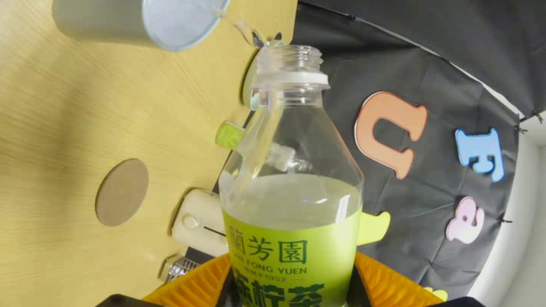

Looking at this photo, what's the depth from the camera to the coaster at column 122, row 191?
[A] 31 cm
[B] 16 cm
[A] 31 cm

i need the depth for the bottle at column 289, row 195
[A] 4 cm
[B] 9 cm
[B] 9 cm

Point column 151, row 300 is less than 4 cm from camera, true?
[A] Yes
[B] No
[B] No

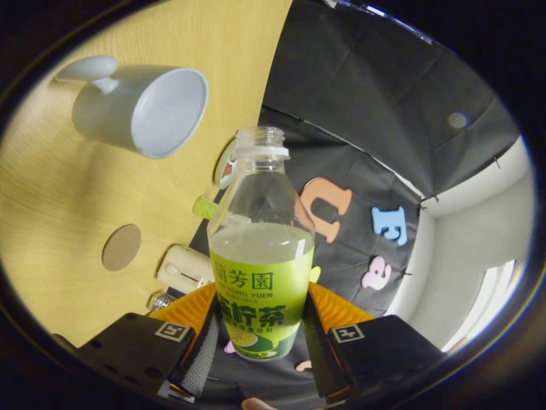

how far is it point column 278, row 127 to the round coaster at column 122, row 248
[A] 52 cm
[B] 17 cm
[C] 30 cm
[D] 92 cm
[D] 92 cm

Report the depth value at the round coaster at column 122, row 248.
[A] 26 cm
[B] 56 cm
[A] 26 cm

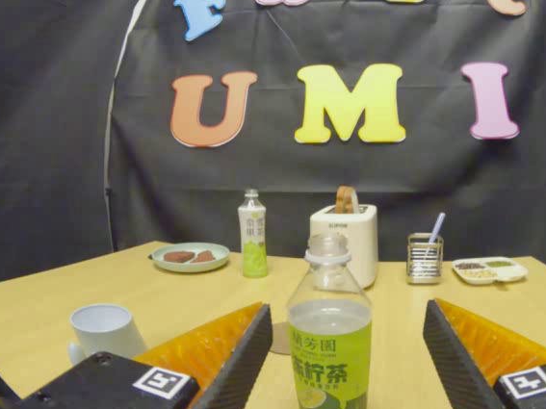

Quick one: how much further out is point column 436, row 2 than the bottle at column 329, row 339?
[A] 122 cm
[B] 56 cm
[B] 56 cm

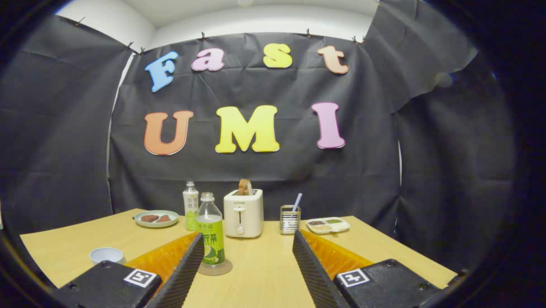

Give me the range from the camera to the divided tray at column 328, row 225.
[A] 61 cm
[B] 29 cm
[A] 61 cm

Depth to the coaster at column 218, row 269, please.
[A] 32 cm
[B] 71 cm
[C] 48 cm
[A] 32 cm

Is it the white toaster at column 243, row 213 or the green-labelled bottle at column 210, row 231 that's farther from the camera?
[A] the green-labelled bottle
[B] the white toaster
[B] the white toaster

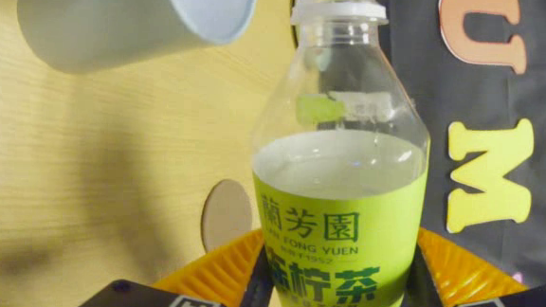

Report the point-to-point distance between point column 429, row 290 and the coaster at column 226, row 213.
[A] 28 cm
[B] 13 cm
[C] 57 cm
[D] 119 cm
[A] 28 cm

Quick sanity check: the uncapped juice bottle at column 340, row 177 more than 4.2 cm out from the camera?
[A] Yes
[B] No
[A] Yes

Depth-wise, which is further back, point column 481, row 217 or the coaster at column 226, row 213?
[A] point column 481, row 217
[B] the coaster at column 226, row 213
[A] point column 481, row 217

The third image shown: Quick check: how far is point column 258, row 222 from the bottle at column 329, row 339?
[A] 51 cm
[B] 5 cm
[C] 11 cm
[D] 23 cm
[A] 51 cm

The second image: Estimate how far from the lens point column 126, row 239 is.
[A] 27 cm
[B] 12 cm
[A] 27 cm

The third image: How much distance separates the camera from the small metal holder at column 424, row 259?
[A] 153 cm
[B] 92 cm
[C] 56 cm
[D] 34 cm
[C] 56 cm

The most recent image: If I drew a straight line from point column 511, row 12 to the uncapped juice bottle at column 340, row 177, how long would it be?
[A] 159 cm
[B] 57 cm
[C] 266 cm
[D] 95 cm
[D] 95 cm

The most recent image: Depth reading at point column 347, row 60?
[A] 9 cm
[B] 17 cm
[A] 9 cm

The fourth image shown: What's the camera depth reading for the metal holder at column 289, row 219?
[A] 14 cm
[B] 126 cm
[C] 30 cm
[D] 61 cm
[D] 61 cm

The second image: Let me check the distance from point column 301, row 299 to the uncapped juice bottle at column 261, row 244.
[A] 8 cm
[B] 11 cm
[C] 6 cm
[C] 6 cm

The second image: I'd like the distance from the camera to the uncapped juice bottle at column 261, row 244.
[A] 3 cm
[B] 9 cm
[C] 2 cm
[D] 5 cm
[B] 9 cm

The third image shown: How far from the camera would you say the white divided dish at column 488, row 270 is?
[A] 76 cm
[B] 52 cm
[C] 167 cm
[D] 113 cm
[B] 52 cm

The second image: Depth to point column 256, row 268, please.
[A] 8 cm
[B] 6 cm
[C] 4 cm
[A] 8 cm

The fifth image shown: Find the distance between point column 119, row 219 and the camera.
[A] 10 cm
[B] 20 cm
[B] 20 cm

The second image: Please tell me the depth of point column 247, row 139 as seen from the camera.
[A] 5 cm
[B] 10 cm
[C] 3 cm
[B] 10 cm

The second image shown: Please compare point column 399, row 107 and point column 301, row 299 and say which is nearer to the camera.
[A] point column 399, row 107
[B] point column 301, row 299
[B] point column 301, row 299

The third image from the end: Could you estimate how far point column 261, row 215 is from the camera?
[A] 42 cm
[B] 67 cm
[B] 67 cm

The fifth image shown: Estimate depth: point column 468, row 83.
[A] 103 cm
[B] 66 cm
[B] 66 cm

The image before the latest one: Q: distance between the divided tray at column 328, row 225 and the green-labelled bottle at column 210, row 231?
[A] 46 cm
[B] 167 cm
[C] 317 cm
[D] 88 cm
[A] 46 cm

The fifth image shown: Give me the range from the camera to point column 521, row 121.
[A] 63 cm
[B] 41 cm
[A] 63 cm

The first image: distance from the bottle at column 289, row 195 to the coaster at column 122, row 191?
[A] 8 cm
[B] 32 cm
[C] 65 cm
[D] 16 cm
[B] 32 cm

